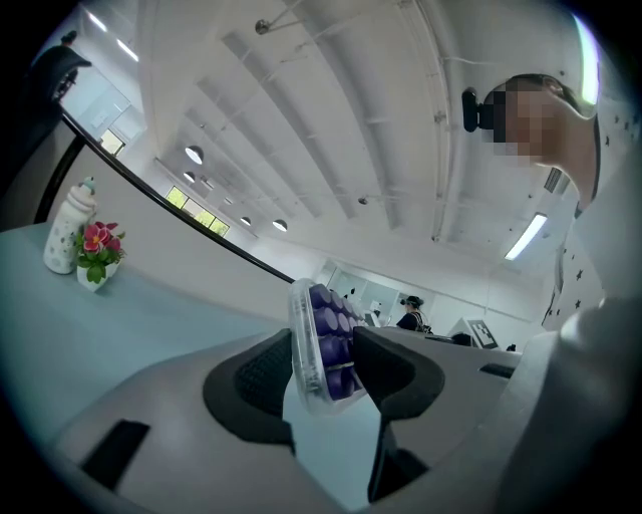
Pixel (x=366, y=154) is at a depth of 2.334m.
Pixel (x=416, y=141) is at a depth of 1.794m.
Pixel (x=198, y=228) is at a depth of 0.462m.
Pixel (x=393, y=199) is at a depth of 3.184m.
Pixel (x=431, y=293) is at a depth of 2.960m.
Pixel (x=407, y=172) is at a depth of 2.406m.
